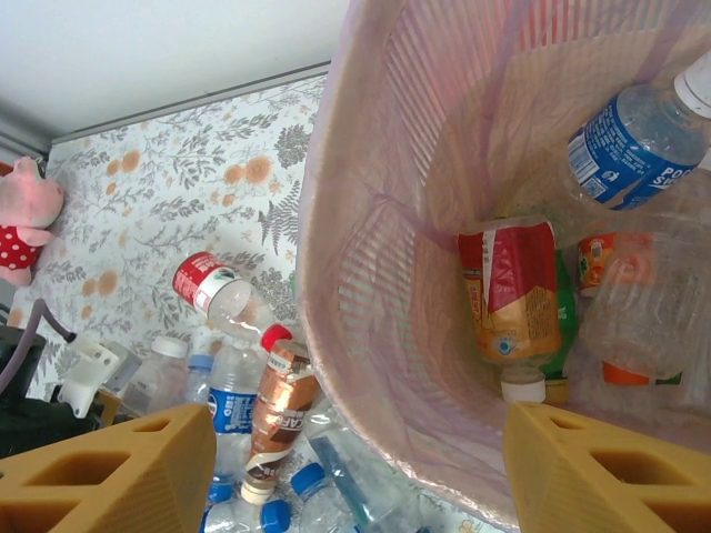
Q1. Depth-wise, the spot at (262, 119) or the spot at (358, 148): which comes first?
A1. spot at (358, 148)

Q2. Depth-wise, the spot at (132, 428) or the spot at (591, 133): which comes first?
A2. spot at (132, 428)

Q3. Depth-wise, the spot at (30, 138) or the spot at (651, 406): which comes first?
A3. spot at (651, 406)

